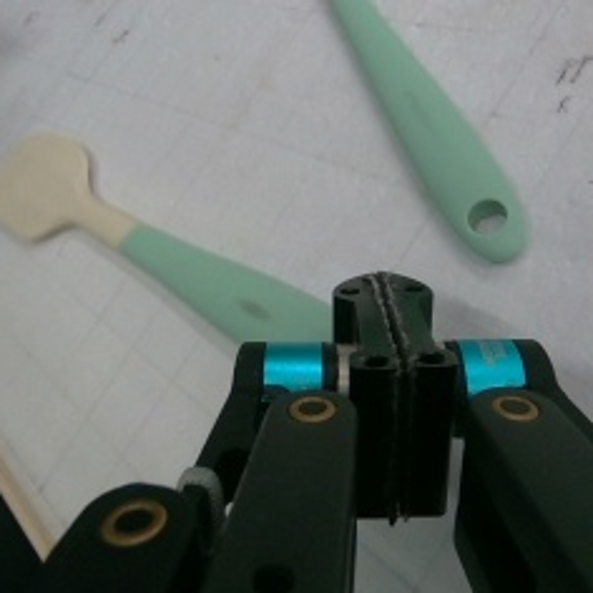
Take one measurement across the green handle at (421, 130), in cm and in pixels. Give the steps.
Real size ≈ 1.5 cm
Edges: (402, 144), (454, 108)
Apparent size = √((454 - 402)² + (144 - 108)²) = 63 px
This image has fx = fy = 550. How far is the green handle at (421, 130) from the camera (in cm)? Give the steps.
Depth = focal length · real size / apparent size = 550 · 1.5 / 63 = 13.1 cm
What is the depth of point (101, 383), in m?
0.15
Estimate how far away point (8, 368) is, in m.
0.18
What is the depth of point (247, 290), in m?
0.14
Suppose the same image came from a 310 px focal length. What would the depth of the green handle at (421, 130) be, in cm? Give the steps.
Depth = focal length · real size / apparent size = 310 · 1.5 / 63 = 7.4 cm
